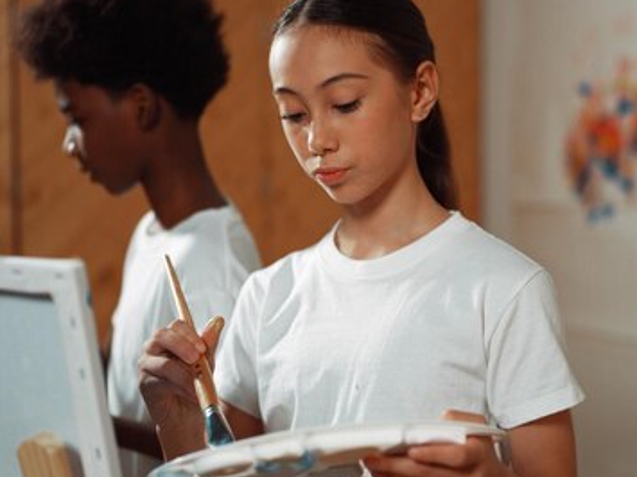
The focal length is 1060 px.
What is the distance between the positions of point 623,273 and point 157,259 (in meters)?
1.94

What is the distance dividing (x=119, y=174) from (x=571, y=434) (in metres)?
0.75

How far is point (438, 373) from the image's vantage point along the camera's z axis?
917 mm

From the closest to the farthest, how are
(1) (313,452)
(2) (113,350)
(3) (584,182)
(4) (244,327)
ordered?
(1) (313,452) → (4) (244,327) → (2) (113,350) → (3) (584,182)

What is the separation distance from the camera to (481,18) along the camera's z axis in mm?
3683

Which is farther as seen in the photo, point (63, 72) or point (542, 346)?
point (63, 72)

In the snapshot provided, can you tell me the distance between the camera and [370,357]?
3.09 feet

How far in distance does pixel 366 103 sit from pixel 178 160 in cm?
54

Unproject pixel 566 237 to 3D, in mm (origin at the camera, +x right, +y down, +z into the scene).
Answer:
(773, -3, 3273)

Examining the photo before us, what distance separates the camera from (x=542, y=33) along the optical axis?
11.1 feet

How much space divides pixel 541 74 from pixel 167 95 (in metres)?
2.21

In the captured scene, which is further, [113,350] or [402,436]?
[113,350]

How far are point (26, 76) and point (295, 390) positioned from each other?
238cm

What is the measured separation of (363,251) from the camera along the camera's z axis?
1.00 metres

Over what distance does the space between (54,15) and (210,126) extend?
1842mm

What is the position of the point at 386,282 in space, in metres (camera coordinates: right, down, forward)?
(0.06, 0.04, 0.97)

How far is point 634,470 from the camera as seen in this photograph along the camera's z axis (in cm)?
283

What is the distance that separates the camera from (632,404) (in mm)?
2898

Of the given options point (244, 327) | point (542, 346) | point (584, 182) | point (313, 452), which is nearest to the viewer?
point (313, 452)

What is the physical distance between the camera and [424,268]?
95 cm

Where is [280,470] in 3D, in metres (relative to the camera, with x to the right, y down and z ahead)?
(-0.03, 0.16, 0.74)

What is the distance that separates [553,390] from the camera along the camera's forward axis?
0.87m

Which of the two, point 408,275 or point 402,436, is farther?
point 408,275
